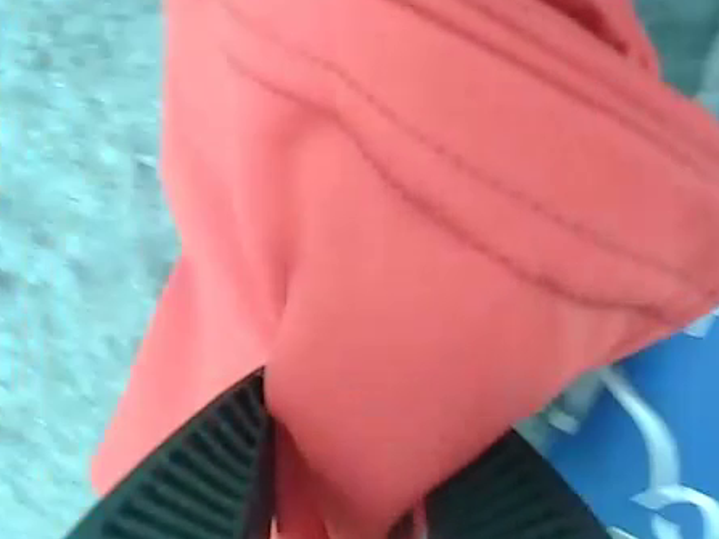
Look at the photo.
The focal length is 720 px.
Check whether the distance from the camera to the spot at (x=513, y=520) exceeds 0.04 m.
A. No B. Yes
B

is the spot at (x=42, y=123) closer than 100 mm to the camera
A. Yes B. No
B

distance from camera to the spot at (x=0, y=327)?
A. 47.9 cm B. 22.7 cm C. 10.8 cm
B

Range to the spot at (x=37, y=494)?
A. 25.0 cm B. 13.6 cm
A

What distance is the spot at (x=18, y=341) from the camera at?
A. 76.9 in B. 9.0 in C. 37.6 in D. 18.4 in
B

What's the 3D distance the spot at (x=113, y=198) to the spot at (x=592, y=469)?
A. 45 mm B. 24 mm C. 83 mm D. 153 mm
D

